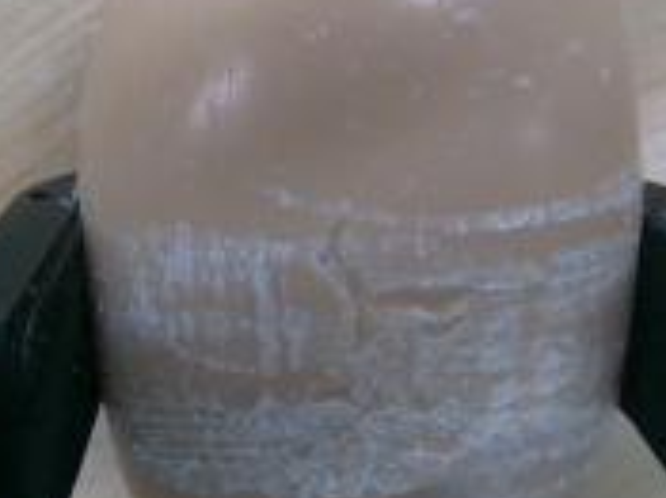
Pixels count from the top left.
**Question:** From the camera, how far is point (599, 51)? Reply in plain English.
**Answer:** Approximately 68 millimetres.

**Question:** the depth at point (538, 199)? Reply in plain English.
**Answer:** Somewhere near 67 millimetres.

**Question:** How far into the scene is point (275, 287), counting from the camera? Reply in plain English.
**Answer:** Maybe 66 millimetres.

